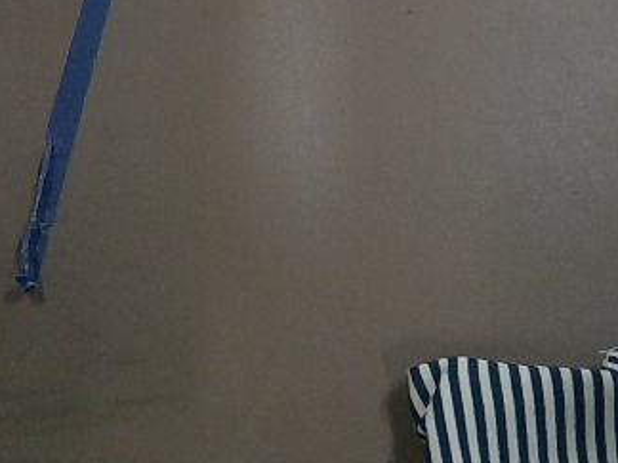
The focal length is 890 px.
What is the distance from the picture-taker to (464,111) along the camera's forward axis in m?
0.34

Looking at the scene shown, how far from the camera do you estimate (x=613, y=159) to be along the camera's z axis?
34.2 centimetres

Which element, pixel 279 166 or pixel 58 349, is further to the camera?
pixel 279 166

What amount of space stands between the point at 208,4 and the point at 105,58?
0.150 feet

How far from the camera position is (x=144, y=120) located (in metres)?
0.32

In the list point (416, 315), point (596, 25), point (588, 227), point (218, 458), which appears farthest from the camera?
point (596, 25)

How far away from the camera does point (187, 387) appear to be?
28.6cm

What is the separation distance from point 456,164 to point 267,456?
126 millimetres

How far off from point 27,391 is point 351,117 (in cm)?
14.5

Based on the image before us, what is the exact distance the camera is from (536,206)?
329 millimetres

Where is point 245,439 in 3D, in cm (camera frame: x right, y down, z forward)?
(-1.9, 6.3, 28.2)

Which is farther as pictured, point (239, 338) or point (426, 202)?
point (426, 202)

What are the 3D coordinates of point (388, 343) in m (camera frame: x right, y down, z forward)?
(0.027, 0.037, 0.300)

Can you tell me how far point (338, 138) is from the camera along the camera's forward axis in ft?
1.08

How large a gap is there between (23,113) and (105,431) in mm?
114

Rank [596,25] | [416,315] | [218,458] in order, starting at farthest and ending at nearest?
[596,25]
[416,315]
[218,458]

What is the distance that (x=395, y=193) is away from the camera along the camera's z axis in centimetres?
32.3

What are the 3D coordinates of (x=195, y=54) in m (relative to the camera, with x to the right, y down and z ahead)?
(-0.043, -0.067, 0.334)

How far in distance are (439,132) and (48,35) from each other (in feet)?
0.49

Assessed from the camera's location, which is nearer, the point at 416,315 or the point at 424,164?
the point at 416,315

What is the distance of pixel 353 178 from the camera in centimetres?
32.3

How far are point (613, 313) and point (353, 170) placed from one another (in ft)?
0.35

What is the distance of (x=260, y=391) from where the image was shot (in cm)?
28.8
